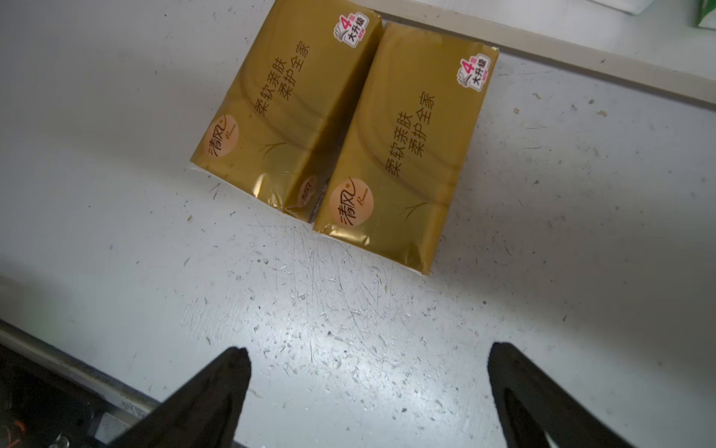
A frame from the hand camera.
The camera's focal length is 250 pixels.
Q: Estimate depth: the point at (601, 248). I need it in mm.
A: Roughly 221 mm.
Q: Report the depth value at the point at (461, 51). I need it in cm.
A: Looks like 17.2 cm.
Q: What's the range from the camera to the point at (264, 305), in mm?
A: It's roughly 234 mm from the lens.
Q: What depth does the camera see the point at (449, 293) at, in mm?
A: The camera is 225 mm from the point at (449, 293).
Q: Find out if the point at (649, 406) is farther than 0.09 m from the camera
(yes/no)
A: Yes
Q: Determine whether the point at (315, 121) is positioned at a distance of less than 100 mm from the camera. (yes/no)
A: No
